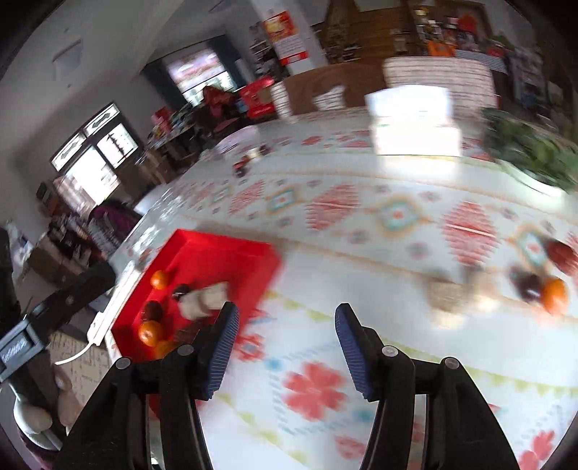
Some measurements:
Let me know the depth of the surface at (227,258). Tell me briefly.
Approximately 31.0 centimetres.
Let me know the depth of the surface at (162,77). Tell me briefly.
Approximately 358.6 centimetres.
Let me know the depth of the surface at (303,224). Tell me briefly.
Approximately 29.5 centimetres.
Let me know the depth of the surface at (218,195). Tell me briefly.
Approximately 47.8 centimetres.
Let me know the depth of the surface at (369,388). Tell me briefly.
Approximately 6.0 centimetres.
